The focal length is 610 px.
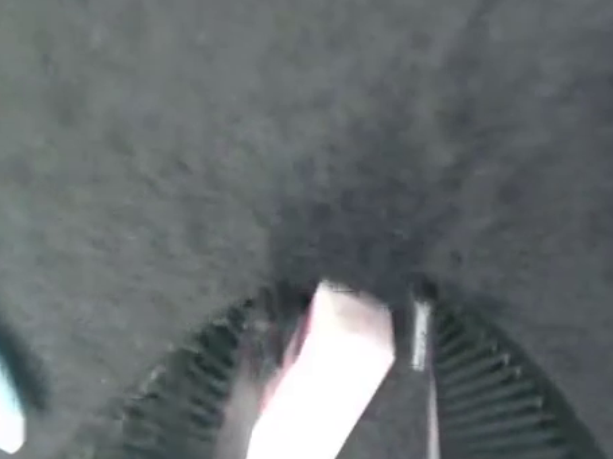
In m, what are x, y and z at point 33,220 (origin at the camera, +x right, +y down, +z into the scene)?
(-0.053, -0.002, 0.123)

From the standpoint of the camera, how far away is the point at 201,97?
0.353 feet

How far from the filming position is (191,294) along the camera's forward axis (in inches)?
4.98

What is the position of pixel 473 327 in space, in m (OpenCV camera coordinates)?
(0.031, 0.018, 0.112)

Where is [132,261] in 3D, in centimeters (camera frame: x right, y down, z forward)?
(-3.5, 0.6, 12.4)

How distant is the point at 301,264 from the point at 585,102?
0.060m

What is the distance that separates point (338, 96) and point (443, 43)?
2.0 centimetres

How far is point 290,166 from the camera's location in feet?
0.366

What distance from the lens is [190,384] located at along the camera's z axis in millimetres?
100

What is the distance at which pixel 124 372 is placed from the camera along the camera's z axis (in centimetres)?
13.9

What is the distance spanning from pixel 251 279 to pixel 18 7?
0.205 feet

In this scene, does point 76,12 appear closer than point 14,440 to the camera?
Yes

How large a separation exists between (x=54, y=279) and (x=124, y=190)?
2.8cm

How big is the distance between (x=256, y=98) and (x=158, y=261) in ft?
0.130

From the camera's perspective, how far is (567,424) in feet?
0.292

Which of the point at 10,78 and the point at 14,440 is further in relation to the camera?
the point at 14,440

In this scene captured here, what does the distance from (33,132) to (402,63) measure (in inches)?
2.66

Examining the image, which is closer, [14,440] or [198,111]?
[198,111]

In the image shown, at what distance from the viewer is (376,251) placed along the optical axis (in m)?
0.119

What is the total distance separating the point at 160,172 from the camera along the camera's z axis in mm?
115

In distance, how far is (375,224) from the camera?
0.381ft
